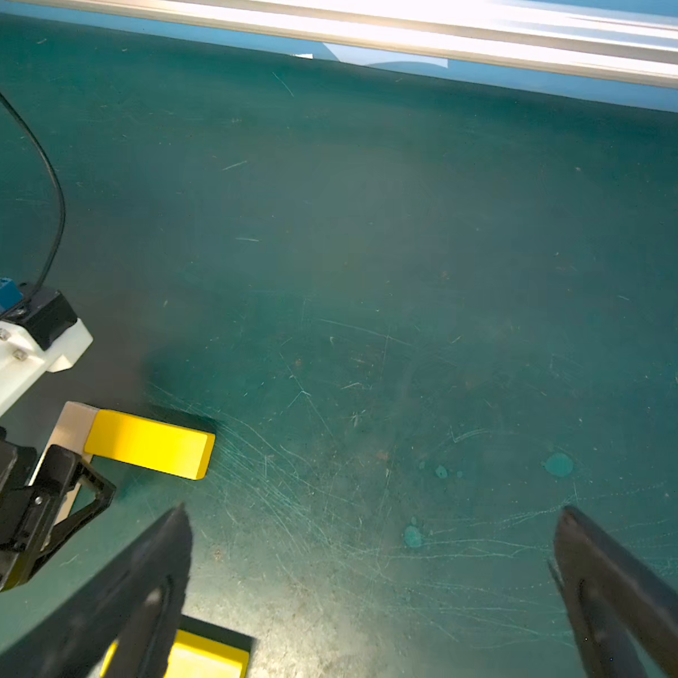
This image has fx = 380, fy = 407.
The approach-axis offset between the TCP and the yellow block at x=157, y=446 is 15.5 centimeters.
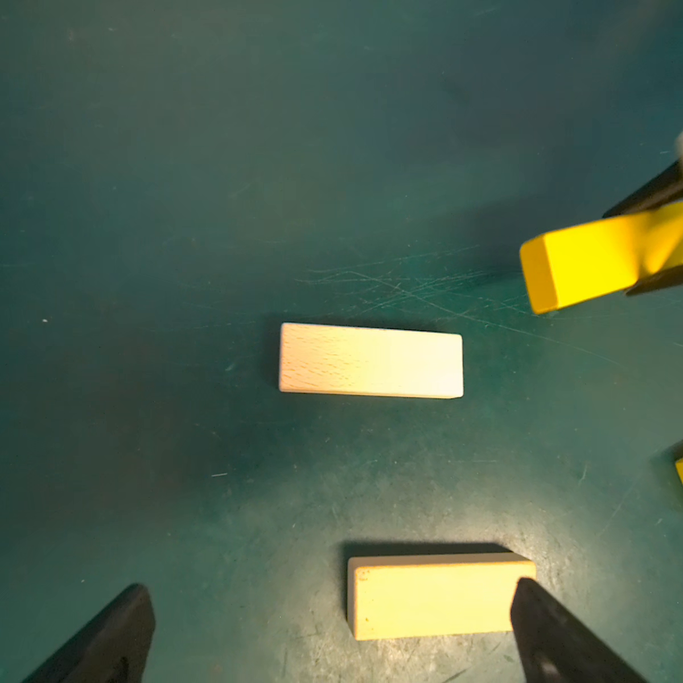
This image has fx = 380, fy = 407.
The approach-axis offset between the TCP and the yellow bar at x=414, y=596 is 4.0 centimeters.
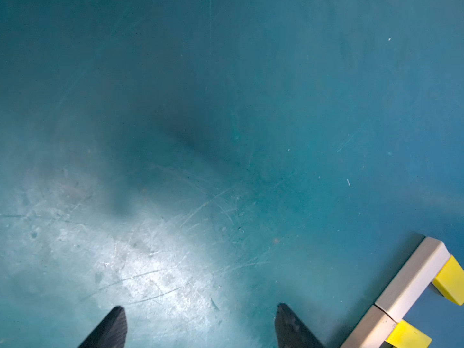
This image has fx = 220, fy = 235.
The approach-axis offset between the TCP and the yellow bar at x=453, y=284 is 10.0 centimeters.
